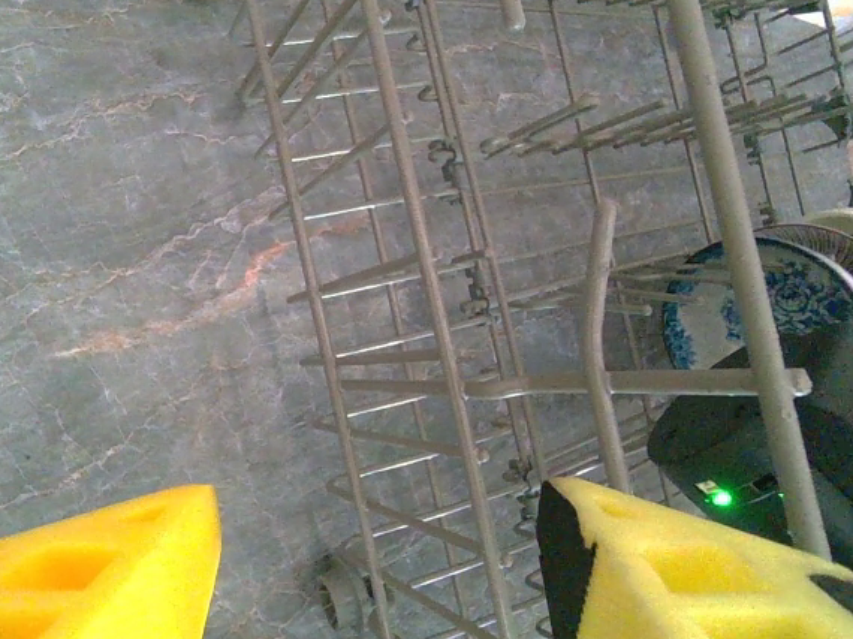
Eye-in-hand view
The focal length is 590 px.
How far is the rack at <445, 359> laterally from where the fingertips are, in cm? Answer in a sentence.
Lining my fingers up with the rack at <445, 359> takes a sideways move of 1.9 cm to the right.

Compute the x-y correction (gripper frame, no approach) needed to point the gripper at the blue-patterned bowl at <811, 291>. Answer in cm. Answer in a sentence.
The sideways and vertical offset from the gripper's axis to the blue-patterned bowl at <811, 291> is 26.3 cm to the right and 8.1 cm down.

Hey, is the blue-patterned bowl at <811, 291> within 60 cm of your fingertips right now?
Yes

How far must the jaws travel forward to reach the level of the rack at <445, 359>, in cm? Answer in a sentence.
The forward distance from the fingertips along the gripper's pointing direction to the rack at <445, 359> is 7.2 cm.

